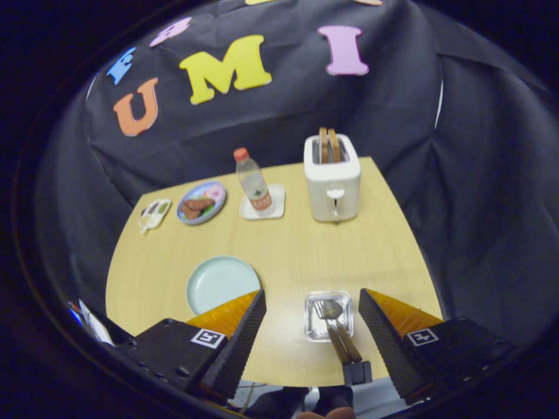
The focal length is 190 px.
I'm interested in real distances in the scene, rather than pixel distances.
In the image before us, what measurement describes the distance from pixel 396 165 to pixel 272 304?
819 mm

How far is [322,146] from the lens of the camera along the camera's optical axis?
15.62 inches

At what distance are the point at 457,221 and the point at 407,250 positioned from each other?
16.85 inches

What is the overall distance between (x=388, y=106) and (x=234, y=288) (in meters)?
0.864

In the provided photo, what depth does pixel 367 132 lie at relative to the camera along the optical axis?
0.646 m

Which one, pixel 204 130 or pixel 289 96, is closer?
pixel 289 96

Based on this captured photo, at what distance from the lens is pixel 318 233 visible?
45.9cm

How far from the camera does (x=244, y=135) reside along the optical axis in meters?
0.694

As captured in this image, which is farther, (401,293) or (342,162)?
(342,162)

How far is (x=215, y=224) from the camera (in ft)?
1.827

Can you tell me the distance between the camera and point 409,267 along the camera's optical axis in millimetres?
325

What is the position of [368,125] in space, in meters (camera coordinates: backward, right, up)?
(-0.623, 0.342, 0.394)

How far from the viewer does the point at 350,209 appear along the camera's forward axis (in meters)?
0.422

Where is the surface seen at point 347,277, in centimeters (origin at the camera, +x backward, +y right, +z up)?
(-35.8, 14.0, -16.9)

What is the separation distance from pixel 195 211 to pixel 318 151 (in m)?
0.438

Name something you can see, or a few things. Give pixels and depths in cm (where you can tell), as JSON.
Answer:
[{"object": "pale green plate", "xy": [221, 282], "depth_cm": 40.8}, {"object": "white toaster", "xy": [332, 185], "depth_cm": 36.9}, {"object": "water bottle", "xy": [253, 183]}, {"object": "wire cutlery holder", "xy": [328, 315]}, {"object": "white coaster", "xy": [276, 204], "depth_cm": 55.4}, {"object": "table", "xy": [286, 244], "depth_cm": 45.6}]

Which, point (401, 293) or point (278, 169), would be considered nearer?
point (401, 293)

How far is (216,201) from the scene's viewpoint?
0.621 m
